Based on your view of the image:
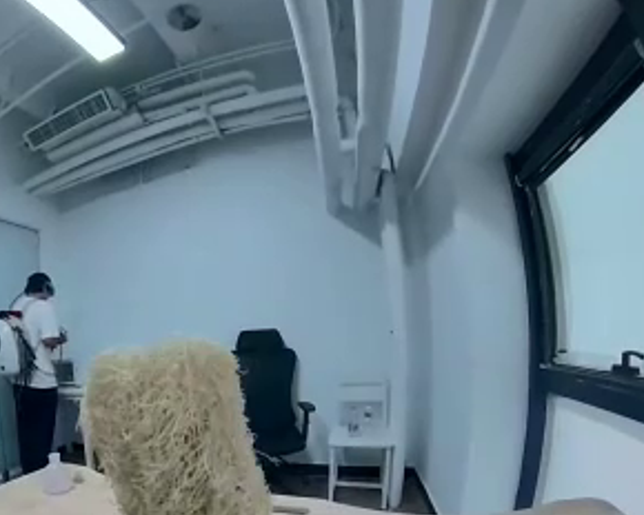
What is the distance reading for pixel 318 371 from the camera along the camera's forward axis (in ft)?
7.94

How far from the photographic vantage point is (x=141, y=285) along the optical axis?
2.61 metres

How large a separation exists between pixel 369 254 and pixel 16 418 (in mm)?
3022

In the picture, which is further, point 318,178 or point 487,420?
point 318,178

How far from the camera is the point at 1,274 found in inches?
80.03

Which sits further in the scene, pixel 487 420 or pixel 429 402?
pixel 429 402

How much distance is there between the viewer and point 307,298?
256.5 centimetres

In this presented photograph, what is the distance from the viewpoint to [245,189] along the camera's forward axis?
279.7 cm

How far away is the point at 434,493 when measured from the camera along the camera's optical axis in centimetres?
169.5

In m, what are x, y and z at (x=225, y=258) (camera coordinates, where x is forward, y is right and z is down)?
(2.654, -0.753, -0.011)

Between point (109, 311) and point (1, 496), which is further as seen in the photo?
point (109, 311)

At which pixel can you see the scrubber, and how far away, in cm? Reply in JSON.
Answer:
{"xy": [172, 458], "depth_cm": 7.4}

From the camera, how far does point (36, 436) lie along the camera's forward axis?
5.117ft

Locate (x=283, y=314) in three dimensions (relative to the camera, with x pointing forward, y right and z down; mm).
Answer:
(2536, -280, 418)

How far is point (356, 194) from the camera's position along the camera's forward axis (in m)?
2.45

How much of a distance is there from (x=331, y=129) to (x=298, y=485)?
7.118 ft

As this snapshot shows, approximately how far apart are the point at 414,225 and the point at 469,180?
2.616 feet

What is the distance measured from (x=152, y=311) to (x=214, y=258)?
70.6 cm
